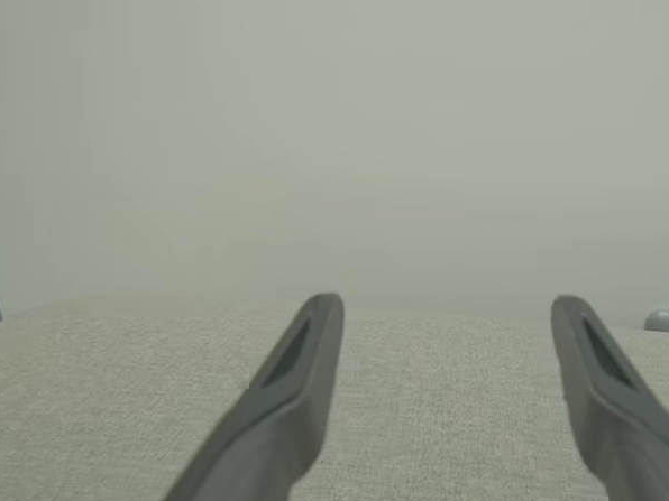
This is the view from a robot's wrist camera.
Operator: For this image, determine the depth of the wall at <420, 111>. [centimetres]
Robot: 65.0 cm
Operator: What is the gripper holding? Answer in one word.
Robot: Nothing
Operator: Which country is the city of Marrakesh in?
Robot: Marrakesh is in Morocco.
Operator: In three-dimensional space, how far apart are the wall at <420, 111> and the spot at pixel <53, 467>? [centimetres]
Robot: 50.2 cm
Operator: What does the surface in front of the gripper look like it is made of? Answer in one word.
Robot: Fabric
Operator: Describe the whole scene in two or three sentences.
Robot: Two grey gripper fingers reach in from the bottom of the view, spread apart with a gap between them. Beyond them is a flat, pale, textured surface that looks like fabric, with a plain pale background behind it. A small part of a rounded grey object shows at the right edge.
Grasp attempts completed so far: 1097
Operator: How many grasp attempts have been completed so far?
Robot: 1097 grasp attempts
